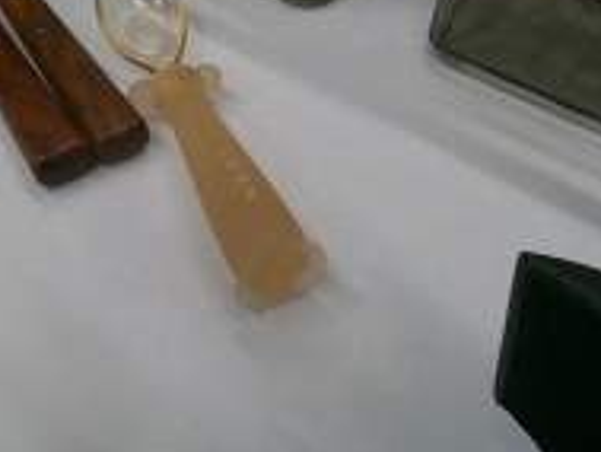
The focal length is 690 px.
Between the point at <294, 297> and the point at <259, 358>, how far is it in metres? Answer in JSON.

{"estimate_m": 0.017}

Between the point at <4, 90> and the point at <151, 370>, how far is it in metres? Answer in JSON.

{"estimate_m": 0.098}

Between the point at <513, 237> and the point at <96, 151>, how far is it in metres? Answer in JSON.

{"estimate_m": 0.105}

Tell me the distance from the camera to the point at <513, 237>. [metres] Answer in JSON.

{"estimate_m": 0.175}

